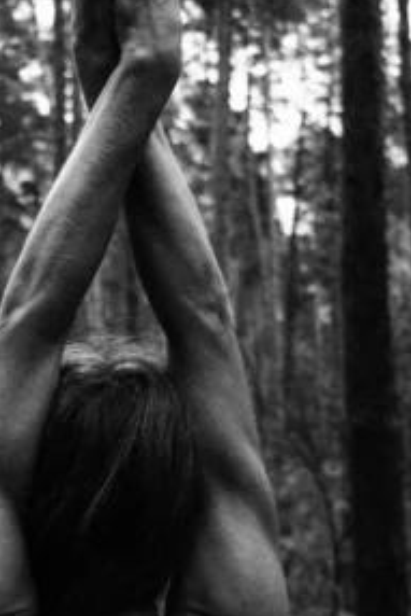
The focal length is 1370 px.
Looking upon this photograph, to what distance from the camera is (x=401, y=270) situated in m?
33.4

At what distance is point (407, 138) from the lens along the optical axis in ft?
53.8

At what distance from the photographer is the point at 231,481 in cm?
161

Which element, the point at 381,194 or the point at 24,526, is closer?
the point at 24,526

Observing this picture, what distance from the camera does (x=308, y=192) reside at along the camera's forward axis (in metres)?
26.7

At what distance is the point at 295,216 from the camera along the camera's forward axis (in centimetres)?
2316

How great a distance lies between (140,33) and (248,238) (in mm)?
26579

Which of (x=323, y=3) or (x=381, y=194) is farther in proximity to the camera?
(x=323, y=3)

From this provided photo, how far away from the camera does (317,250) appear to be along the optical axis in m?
28.7

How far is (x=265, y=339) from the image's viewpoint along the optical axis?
25.2 meters

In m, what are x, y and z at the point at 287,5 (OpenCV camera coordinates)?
(1.01, -3.75, 17.26)

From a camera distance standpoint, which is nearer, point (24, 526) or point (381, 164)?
point (24, 526)

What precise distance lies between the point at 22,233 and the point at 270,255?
5.79m

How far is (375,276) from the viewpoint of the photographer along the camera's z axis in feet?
30.9

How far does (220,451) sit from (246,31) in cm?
1980

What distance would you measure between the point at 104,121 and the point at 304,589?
1284cm

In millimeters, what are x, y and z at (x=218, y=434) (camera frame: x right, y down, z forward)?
(15, 150, 1626)

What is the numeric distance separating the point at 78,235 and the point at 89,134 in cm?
14

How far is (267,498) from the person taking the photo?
1636 millimetres

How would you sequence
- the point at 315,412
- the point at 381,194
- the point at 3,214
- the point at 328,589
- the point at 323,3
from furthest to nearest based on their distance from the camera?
the point at 3,214
the point at 323,3
the point at 315,412
the point at 328,589
the point at 381,194

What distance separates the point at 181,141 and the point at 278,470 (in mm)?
10005

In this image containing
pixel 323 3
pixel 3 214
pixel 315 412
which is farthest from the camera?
pixel 3 214

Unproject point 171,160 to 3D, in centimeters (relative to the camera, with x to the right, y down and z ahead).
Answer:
(-5, -19, 181)
